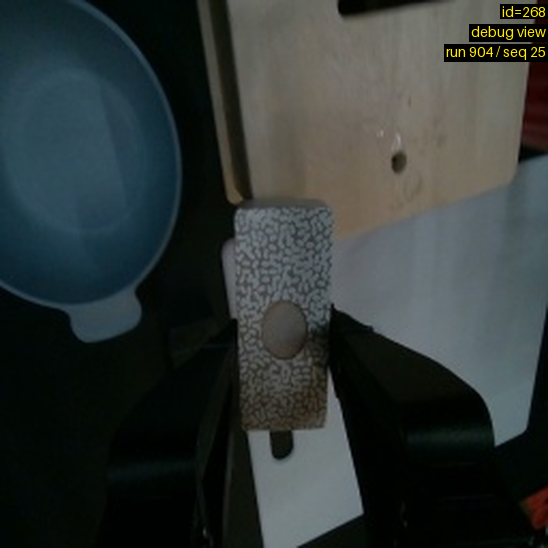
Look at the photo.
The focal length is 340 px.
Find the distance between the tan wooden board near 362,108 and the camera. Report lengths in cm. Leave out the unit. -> 15.2
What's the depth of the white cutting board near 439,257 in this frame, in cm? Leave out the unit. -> 31.9
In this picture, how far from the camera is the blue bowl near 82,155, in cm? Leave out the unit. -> 22.5
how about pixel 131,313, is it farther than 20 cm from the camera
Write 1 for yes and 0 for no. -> 1
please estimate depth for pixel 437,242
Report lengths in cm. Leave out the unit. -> 31.4
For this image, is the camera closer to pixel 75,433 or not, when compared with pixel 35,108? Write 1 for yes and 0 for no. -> 0
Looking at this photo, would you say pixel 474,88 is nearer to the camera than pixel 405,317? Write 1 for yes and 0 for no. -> 1
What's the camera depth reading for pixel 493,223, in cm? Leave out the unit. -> 32.3
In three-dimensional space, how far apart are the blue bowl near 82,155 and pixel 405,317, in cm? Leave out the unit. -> 29.4
